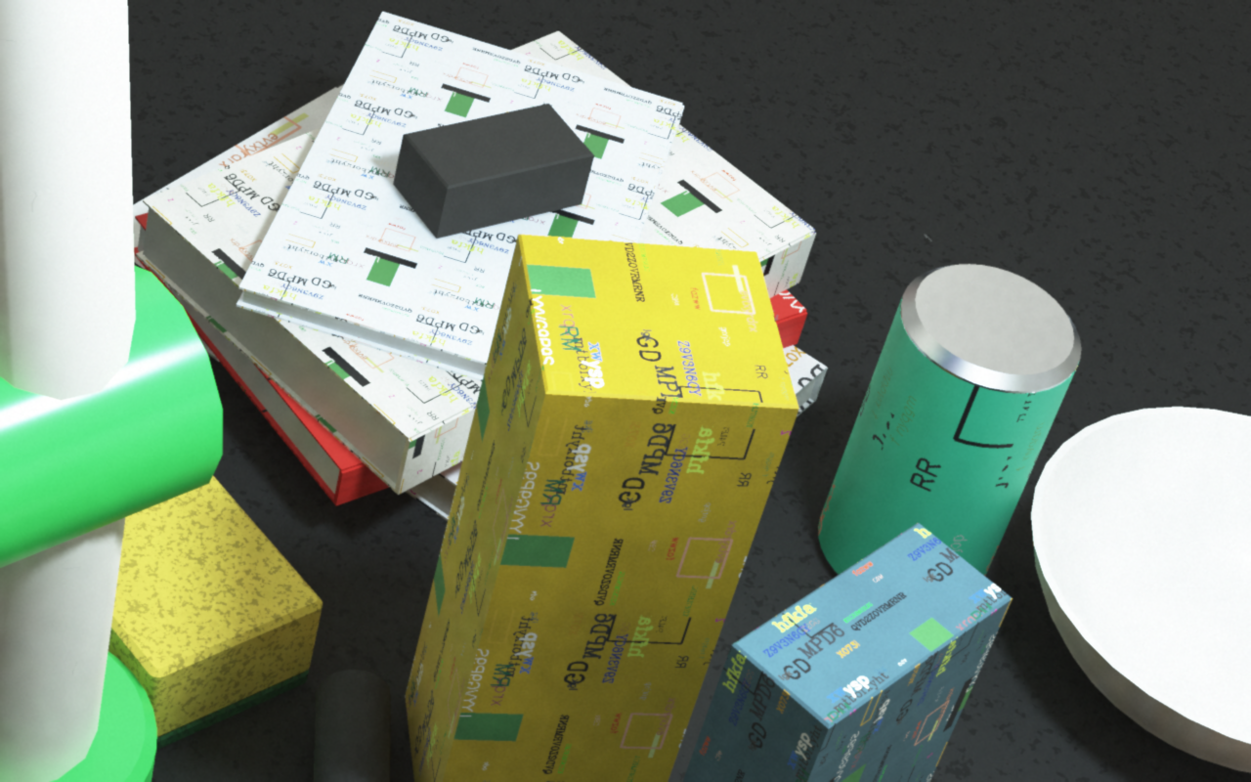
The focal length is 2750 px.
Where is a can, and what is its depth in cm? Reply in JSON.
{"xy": [952, 415], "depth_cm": 95.6}
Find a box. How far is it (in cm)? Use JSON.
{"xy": [599, 512], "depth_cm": 79.3}
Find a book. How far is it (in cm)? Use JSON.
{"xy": [378, 244], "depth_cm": 100.1}
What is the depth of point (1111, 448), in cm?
105.2
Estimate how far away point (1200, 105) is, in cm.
132.3
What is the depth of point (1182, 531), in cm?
107.0
